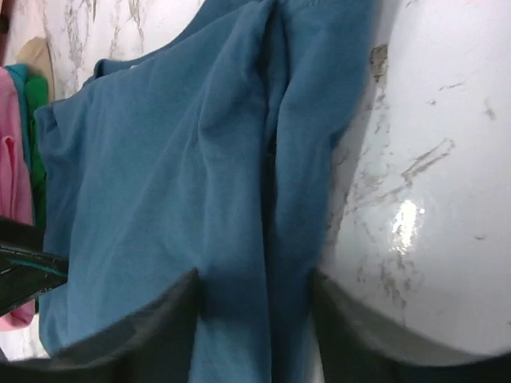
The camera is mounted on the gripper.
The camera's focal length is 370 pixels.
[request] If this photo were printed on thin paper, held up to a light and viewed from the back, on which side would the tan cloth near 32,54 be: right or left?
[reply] Right
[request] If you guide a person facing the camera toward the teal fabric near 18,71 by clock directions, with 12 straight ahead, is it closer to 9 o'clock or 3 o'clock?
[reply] 3 o'clock
